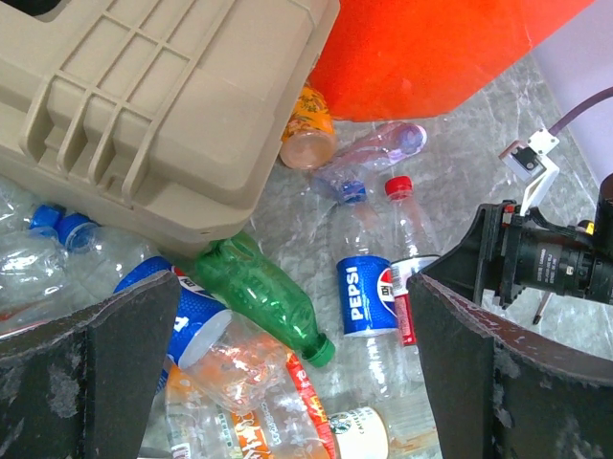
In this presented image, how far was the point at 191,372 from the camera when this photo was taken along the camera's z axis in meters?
0.320

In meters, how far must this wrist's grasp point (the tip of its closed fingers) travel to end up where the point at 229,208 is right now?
0.113

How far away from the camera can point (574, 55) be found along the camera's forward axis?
2.405 feet

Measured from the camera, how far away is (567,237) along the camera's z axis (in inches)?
13.77

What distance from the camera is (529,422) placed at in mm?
68

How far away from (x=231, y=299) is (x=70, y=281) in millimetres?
137

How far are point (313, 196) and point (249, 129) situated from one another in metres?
0.258

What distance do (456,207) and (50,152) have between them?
48.3 cm

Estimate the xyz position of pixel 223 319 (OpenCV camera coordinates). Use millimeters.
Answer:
(-66, 72, 330)

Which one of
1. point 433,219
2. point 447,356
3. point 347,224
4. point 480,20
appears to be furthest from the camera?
point 433,219

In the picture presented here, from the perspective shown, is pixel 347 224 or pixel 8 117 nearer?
pixel 8 117

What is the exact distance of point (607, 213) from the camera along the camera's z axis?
29.4 centimetres

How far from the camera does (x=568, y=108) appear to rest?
0.761m

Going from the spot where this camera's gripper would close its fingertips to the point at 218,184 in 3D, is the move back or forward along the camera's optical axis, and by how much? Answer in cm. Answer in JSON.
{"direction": "forward", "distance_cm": 8.3}

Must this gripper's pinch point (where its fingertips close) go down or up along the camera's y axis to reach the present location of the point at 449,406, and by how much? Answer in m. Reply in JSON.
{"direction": "down", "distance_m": 0.027}

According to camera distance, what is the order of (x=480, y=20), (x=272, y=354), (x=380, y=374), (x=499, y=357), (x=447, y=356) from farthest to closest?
1. (x=380, y=374)
2. (x=480, y=20)
3. (x=272, y=354)
4. (x=447, y=356)
5. (x=499, y=357)

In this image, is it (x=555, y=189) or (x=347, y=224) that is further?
(x=555, y=189)

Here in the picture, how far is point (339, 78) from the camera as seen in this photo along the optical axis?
479 millimetres

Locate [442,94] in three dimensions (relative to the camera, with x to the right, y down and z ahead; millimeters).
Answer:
(178, -178, 541)

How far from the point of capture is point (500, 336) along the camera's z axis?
0.087m

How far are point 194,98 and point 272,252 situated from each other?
0.796ft

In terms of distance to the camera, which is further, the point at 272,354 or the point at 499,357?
the point at 272,354

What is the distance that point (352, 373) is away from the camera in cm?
43.8

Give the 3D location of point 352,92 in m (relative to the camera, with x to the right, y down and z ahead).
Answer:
(0.054, -0.161, 0.485)

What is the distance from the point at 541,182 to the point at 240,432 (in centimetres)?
33.5

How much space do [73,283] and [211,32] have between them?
24.0cm

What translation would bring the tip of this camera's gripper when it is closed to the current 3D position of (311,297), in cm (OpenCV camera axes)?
(1.1, 5.6, 30.2)
